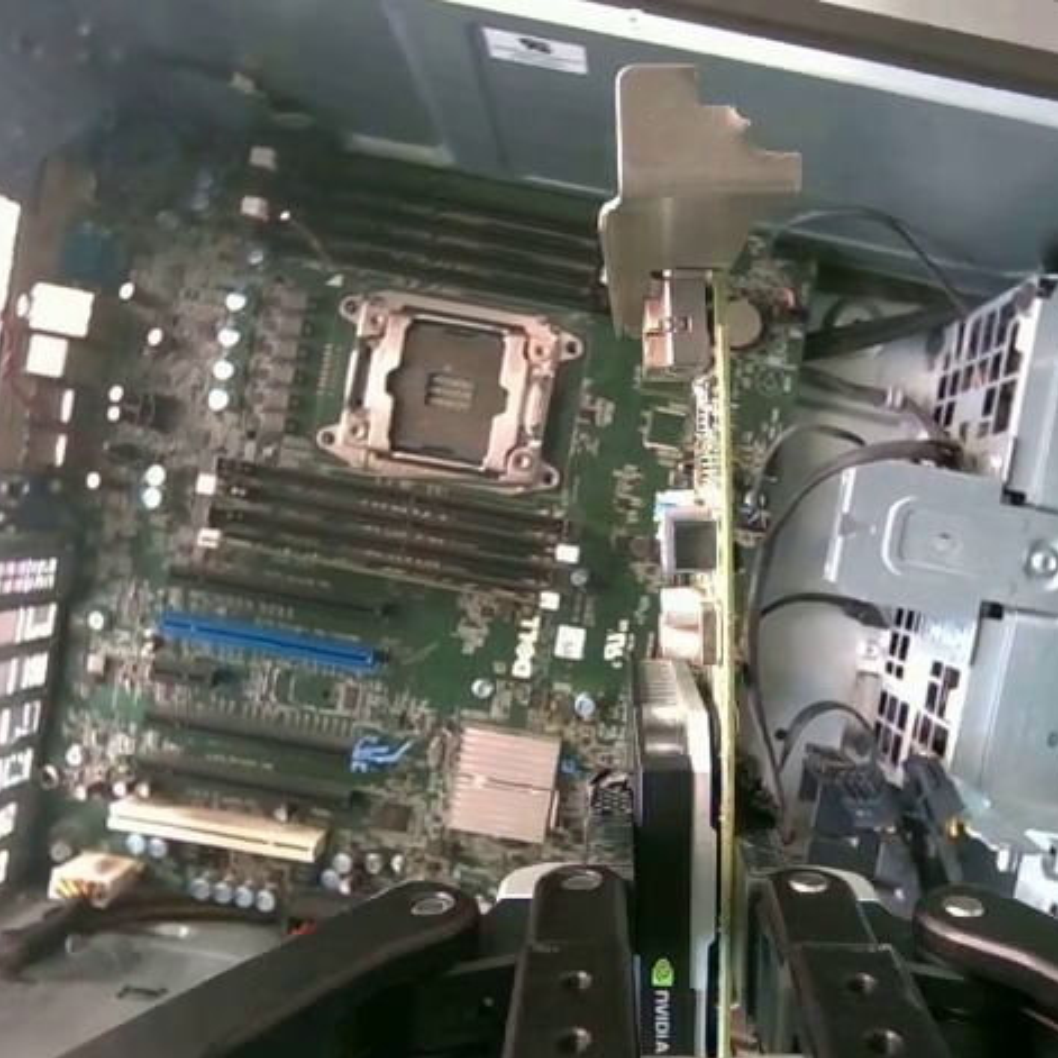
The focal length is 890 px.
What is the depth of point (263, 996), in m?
0.081
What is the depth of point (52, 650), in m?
0.367
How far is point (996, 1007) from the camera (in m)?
0.093
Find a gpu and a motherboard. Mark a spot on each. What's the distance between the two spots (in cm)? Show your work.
Gpu: pixel (681, 742), depth ≈ 13.7 cm
Motherboard: pixel (326, 562), depth ≈ 34.4 cm
Gap across the image ≈ 13.0 cm
Depth gap = 34.4 − 13.7 = 20.7 cm
Straight-line distance = √(gap across the image² + depth gap²) = √(13.0² + 20.7²) = 24.4 cm
